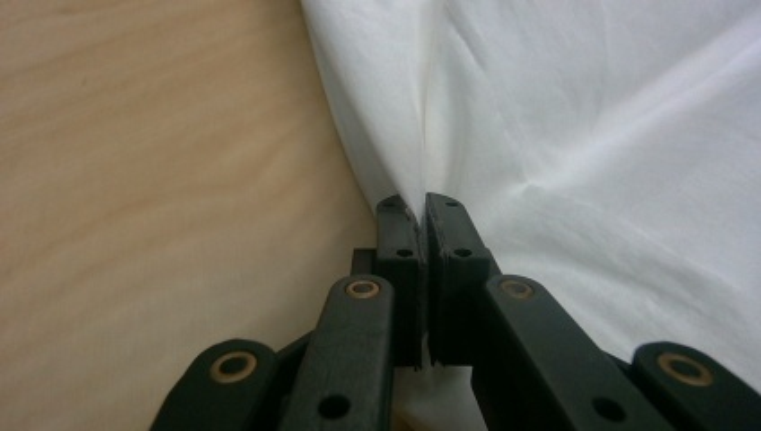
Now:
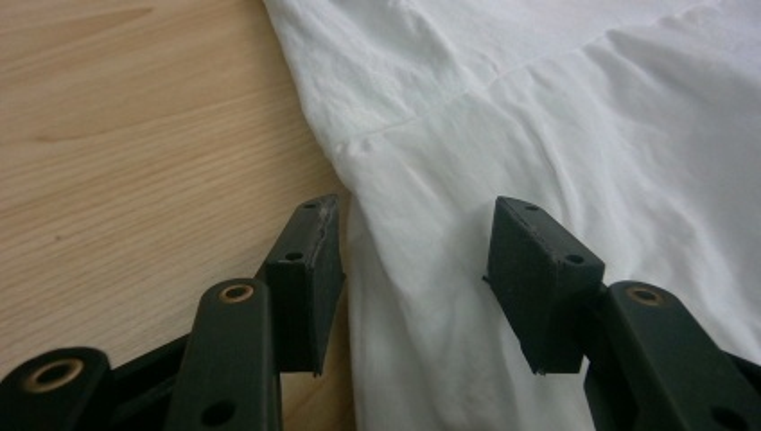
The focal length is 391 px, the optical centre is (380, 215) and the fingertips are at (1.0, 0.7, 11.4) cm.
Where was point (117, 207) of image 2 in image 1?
[130, 59]
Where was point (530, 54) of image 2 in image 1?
out of view
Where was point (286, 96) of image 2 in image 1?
out of view
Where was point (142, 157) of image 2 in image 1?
[148, 22]
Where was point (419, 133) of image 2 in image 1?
out of view
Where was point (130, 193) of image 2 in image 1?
[140, 48]
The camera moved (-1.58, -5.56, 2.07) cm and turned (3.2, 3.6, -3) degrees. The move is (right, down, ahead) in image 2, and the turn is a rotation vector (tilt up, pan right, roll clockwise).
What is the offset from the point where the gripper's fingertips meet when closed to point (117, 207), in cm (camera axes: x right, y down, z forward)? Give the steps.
In image 1: (130, 59)
Lens distortion: small
With the camera's turn undone = (130, 59) rotated by (-3.2, -3.6, 3) degrees = (108, 64)
Parallax in y = 64 - 207 = -143 px
Pixels from centre = 64 - 215 = -151 px
Depth = (focal length · move down - pixels from centre · move ahead) / parallax = (391 · (-5.56) - (-151) · 2.07) / (-143) = (-2173.96 - (-312.57)) / (-143) = -1861.39 / (-143) = 13.0 cm
Right of the camera = (x - centre x) · depth / focal length = (117 - 380) · 13.0 / 391 = -8.7 cm
Down from the camera = (y - centre y) · depth / focal length = (207 - 215) · 13.0 / 391 = -0.3 cm
From the fingertips = (right, down, depth) - fingertips = (-8.7, -0.3, 13.0) - (1.0, 0.7, 11.4) = (-9.7, -1.0, 1.6) cm
Would the fingertips close on that exact spot? no
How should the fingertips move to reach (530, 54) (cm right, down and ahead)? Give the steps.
In image 1: out of view, so can't triangulate
Depth ≈ 18.2 cm
Right of the camera = (x - centre x) · depth / focal length = (530 - 380) · 18.2 / 391 = 7.0 cm
Down from the camera = (y - centre y) · depth / focal length = (54 - 215) · 18.2 / 391 = -7.5 cm
From the fingertips = (right, down, depth) - fingertips = (7.0, -7.5, 18.2) - (1.0, 0.7, 11.4) = (6.0, -8.2, 6.8) cm
Would the fingertips close on that exact spot? no
